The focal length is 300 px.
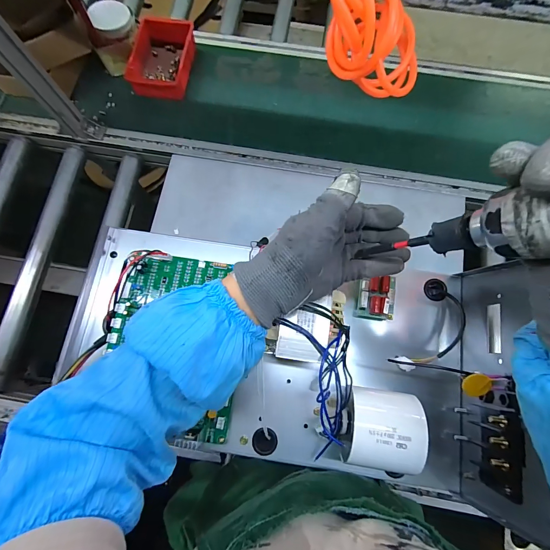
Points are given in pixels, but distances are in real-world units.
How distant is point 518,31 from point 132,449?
1097 millimetres

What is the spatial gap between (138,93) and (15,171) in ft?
1.195

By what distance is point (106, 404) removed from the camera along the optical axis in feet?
0.695

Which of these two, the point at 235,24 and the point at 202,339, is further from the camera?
the point at 235,24

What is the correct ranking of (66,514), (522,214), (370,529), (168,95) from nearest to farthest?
(522,214) < (66,514) < (370,529) < (168,95)

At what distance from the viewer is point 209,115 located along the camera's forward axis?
2.492 feet

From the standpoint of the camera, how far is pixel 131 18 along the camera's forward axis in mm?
716

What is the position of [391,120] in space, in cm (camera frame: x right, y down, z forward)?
(27.1, -35.9, 70.6)

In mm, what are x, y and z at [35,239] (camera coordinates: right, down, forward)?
(-551, -83, 699)

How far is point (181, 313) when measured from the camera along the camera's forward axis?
227 millimetres

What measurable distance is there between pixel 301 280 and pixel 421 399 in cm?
28.3

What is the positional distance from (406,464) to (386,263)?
0.193 metres

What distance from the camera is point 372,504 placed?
0.720 feet

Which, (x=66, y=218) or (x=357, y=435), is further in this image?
(x=66, y=218)

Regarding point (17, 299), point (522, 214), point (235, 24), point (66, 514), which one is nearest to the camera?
point (522, 214)

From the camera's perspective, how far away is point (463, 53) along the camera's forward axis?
809 mm

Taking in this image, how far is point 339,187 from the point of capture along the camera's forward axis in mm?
237

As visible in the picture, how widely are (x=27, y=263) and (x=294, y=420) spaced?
69.3 centimetres

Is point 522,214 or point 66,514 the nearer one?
point 522,214

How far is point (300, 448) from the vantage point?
361mm

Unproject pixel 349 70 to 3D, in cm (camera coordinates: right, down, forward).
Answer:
(8.3, -22.6, 33.6)

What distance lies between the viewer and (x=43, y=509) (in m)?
0.183
